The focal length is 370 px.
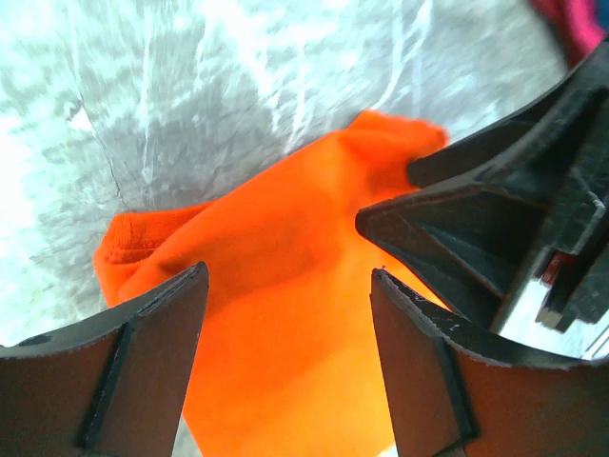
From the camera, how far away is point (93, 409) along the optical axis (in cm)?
7.1

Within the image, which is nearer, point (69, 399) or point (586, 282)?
point (69, 399)

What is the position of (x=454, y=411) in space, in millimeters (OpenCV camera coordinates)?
(28, 33, 68)

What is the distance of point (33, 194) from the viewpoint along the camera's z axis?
15.7 cm

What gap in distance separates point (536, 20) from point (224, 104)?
314 millimetres

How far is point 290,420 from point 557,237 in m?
0.160

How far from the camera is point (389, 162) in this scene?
0.218m

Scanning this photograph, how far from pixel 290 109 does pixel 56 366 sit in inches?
7.22

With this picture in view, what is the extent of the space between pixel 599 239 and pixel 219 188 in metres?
0.163

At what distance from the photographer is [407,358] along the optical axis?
98 millimetres

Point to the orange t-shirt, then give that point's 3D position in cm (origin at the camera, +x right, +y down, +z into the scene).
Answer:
(285, 209), at (-0.9, -1.0, 18.6)

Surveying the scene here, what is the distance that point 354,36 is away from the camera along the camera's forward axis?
23.2 cm

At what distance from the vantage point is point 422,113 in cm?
27.3

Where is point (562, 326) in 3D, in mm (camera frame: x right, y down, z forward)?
(93, 34, 131)

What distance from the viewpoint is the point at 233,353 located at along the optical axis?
0.594 ft

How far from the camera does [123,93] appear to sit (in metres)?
0.169

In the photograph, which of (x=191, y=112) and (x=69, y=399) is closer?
(x=69, y=399)

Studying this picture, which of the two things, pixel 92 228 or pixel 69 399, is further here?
pixel 92 228
